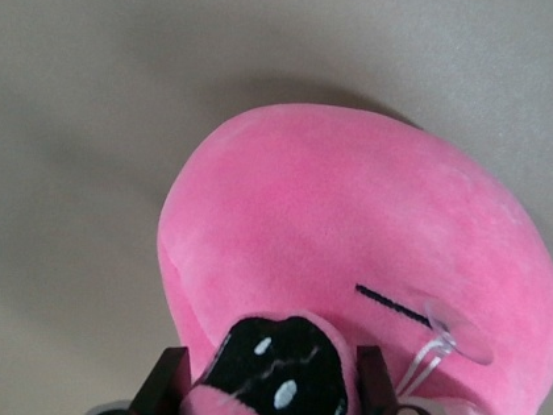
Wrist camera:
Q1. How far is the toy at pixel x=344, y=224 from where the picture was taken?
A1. About 18.4 cm

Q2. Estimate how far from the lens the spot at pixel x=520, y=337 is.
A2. About 18.7 cm

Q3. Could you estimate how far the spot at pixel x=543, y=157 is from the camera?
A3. About 26.2 cm

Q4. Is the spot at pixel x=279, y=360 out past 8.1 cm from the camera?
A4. Yes

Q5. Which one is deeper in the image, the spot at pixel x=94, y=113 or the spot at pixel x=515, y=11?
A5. The spot at pixel x=94, y=113

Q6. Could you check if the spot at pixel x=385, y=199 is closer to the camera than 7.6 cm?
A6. No

